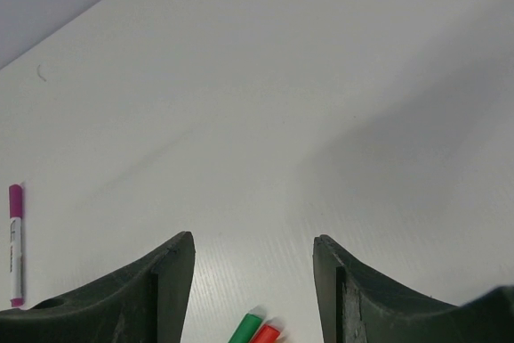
With image x growing to the right, if the target is the magenta-capped pen @ (15, 246) and the gripper is at the green cap @ (241, 338), is the error (target x minus gripper x) positive or negative?
negative
Sideways bump of the magenta-capped pen @ (15, 246) with the gripper: leading edge is left or right, camera view?
left
